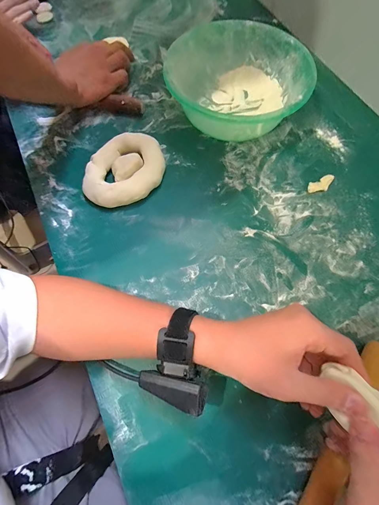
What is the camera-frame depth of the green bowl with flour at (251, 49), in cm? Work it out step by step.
Opposite edges: (163, 78), (317, 78)
True span across the view ~ 26.0 cm
Apparent span = 317 - 163 = 154 px
Focal length ~ 250 px
Distance from the camera = focal length * true span / apparent span = 250 * 26.0 / 154 = 42.2 cm
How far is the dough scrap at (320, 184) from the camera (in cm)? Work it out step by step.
Opposite edges: (307, 191), (334, 178)
True span across the view ~ 4.8 cm
Apparent span = sqrt((334 - 307)**2 + (191 - 178)**2) = 30 px
Distance from the camera = focal length * true span / apparent span = 250 * 4.8 / 30 = 40.0 cm
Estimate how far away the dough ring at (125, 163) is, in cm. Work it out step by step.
Opposite edges: (84, 170), (165, 170)
True span across the view ~ 12.7 cm
Apparent span = 165 - 84 = 81 px
Distance from the camera = focal length * true span / apparent span = 250 * 12.7 / 81 = 39.2 cm
